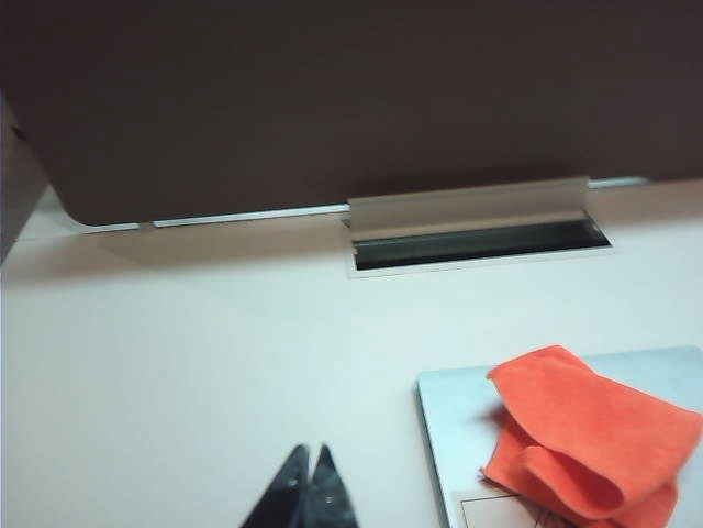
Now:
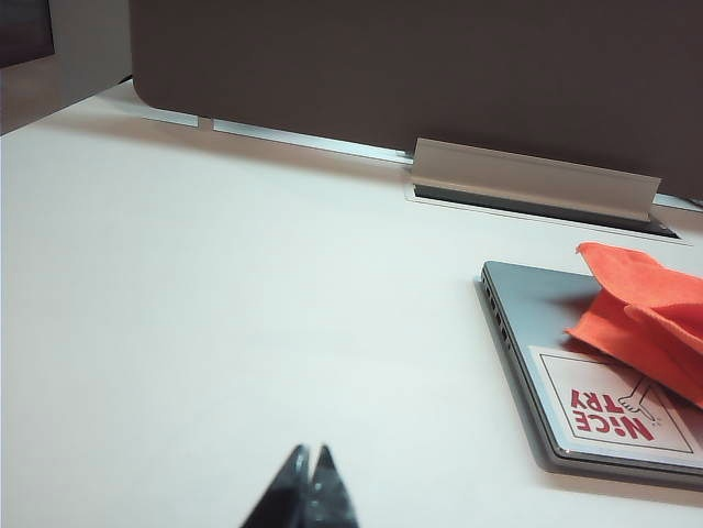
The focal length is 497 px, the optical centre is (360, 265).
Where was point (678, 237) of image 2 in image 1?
[609, 243]
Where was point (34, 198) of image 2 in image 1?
[17, 409]
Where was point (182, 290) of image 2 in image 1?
[163, 498]
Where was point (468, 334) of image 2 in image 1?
[406, 475]
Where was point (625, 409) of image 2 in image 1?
out of view
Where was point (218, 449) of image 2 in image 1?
out of view
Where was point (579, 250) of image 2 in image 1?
[490, 376]
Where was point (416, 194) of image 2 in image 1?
[357, 264]
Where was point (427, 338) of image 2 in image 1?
[372, 491]
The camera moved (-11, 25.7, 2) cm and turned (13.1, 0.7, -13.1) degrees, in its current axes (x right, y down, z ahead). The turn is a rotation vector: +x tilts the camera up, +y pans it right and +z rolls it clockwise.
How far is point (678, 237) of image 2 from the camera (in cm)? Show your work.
Same point in image 1: (609, 243)
Lens distortion: small
Corrected for the turn = (609, 243) rotated by (-13.1, -0.7, 13.1) degrees = (594, 415)
Shift in y = 415 − 237 = 178 px
Pixels from centre = 415 − 265 = 150 px
Depth = (focal length × move down − pixels from centre × move ahead) / shift = (497 × 25.7 − 150 × 2) / 178 = (12772.9 − 300) / 178 = 12472.9 / 178 = 70.1 cm
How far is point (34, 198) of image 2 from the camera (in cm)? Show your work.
Same point in image 1: (17, 409)
Lens distortion: small
Corrected for the turn = (17, 409) rotated by (-13.1, -0.7, 13.1) degrees = (-59, 450)
Shift in y = 450 − 198 = 252 px
Pixels from centre = 450 − 265 = 185 px
Depth = (focal length × move down − pixels from centre × move ahead) / shift = (497 × 25.7 − 185 × 2) / 252 = (12772.9 − 370) / 252 = 12402.9 / 252 = 49.2 cm
